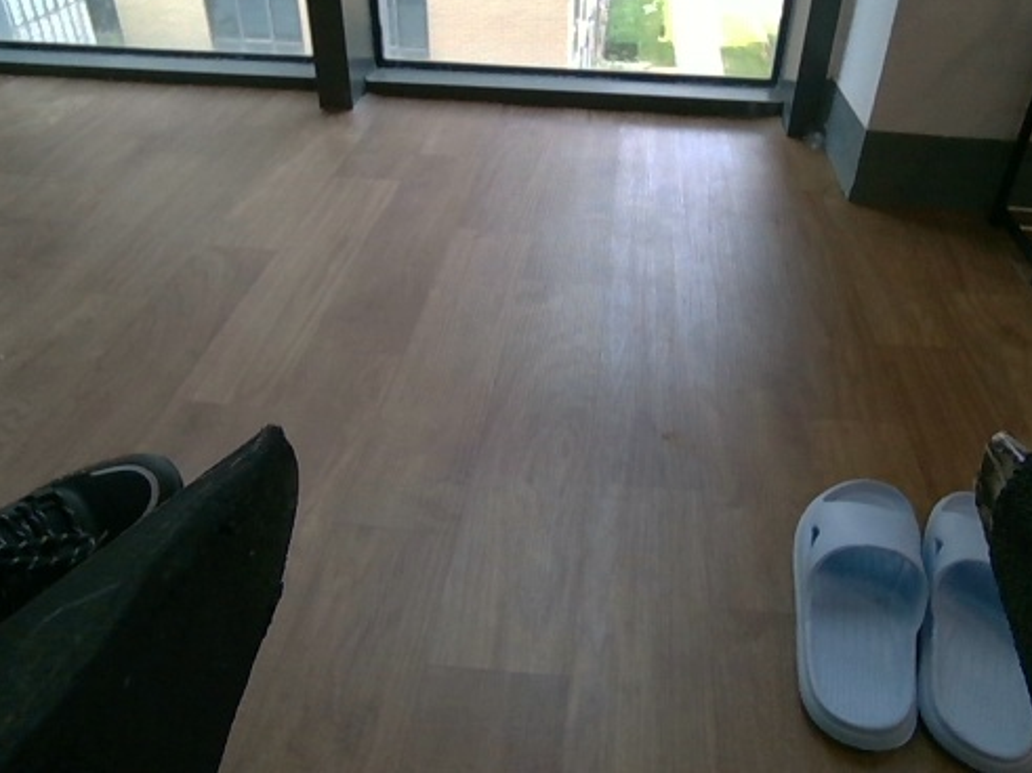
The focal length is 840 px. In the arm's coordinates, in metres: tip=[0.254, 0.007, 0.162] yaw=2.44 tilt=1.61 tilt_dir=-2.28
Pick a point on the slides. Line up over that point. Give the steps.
Slides: at (867, 610)
Where the gripper would land: (628, 458)
Offset right in the picture ≈ 0.009 m
Offset up in the picture ≈ -0.045 m
Picture right, in the arm's axes = (cos(yaw), sin(yaw)) = (cos(2.44), sin(2.44)) = (-0.764, 0.645)
Picture up, in the arm's axes = (-sin(yaw), cos(yaw)) = (-0.645, -0.764)
Move = offset right × picture right + offset up × picture up = 0.009 × (-0.764, 0.645) + (-0.045) × (-0.645, -0.764) = (0.022, 0.040) m
New position = tip + move = (0.254, 0.007) + (0.022, 0.040) = (0.276, 0.047) m
Distance to move = √(0.022² + 0.040²) = 0.046 m
Lined up already (within 0.02 m)? 0.046 ≥ 0.02, so no
